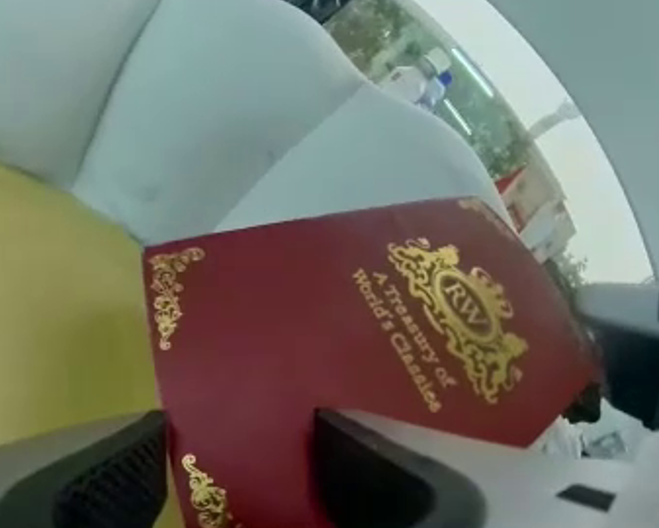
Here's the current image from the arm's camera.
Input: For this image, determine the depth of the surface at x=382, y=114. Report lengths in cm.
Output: Its depth is about 30.4cm.
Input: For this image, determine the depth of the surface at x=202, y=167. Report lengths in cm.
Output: Its depth is about 23.8cm.
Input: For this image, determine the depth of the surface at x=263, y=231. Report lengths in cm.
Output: Its depth is about 14.5cm.
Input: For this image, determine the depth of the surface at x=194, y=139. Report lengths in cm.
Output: Its depth is about 23.1cm.
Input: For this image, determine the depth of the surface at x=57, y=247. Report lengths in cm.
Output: Its depth is about 15.1cm.
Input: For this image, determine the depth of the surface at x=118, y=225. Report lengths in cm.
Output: Its depth is about 21.2cm.
